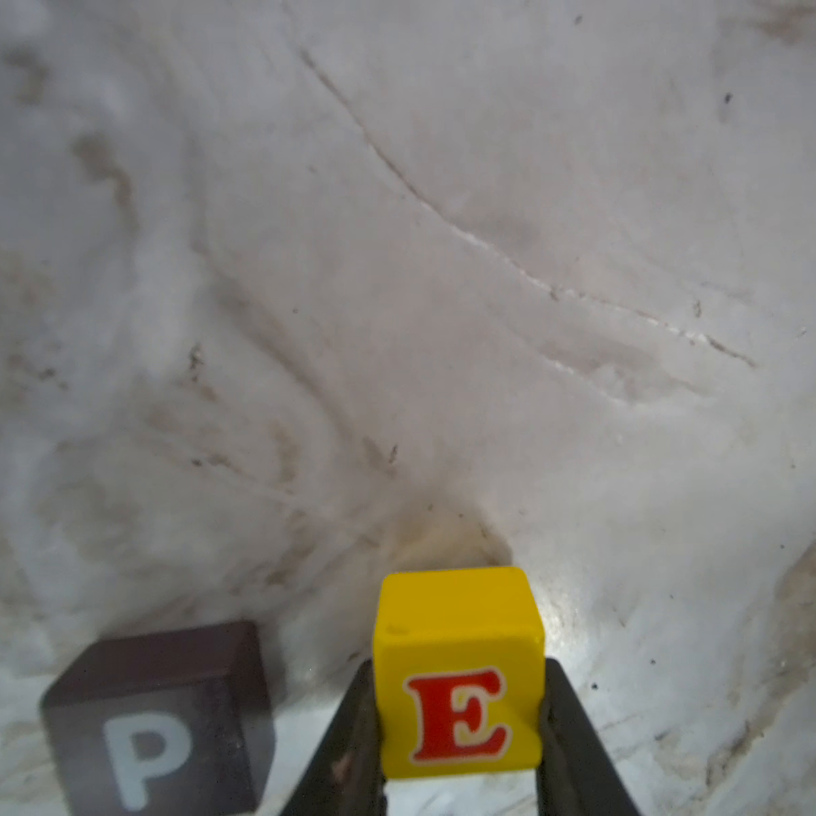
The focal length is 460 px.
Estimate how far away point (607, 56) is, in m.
0.080
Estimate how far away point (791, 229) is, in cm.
9.2
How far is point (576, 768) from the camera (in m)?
0.066
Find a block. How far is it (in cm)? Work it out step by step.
Position in the image: (459, 627)
Edges: (374, 677), (544, 667)
Span in pixels = sqrt((544 - 374)^2 + (677 - 667)^2) = 170 px
Physical span: about 2.8 cm
Distance = focal length * physical span / span in pixels = 460 * 2.8 / 170 = 7.6 cm
